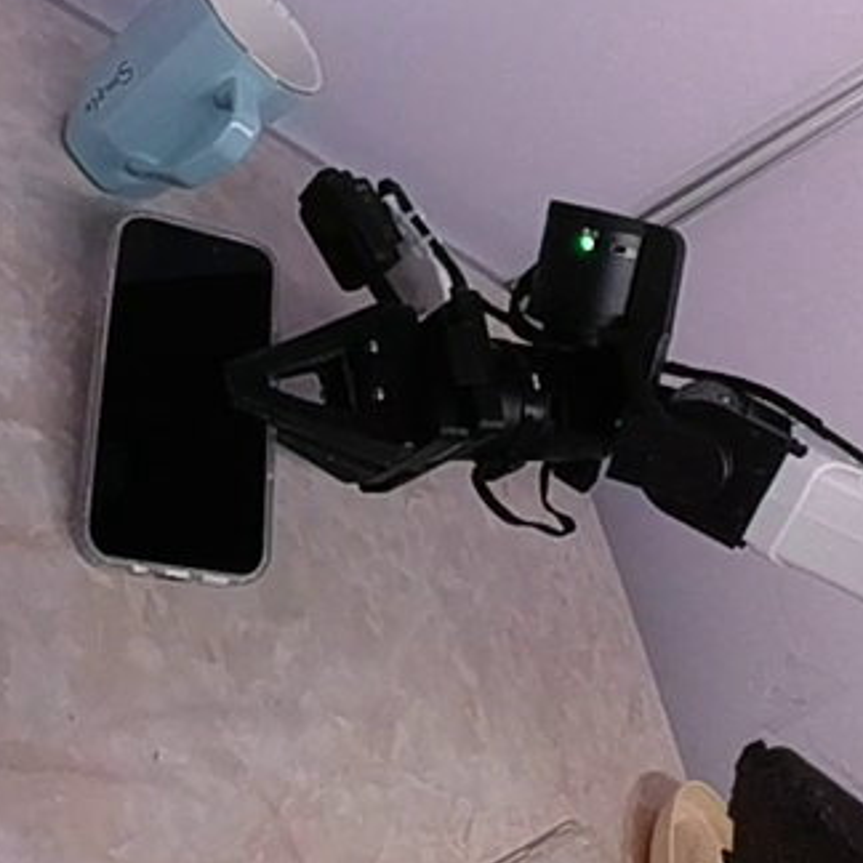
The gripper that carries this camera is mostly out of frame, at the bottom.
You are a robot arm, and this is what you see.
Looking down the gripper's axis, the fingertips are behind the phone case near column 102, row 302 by 28.8 cm.
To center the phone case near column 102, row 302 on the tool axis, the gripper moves 9.0 cm left and 6.0 cm down.
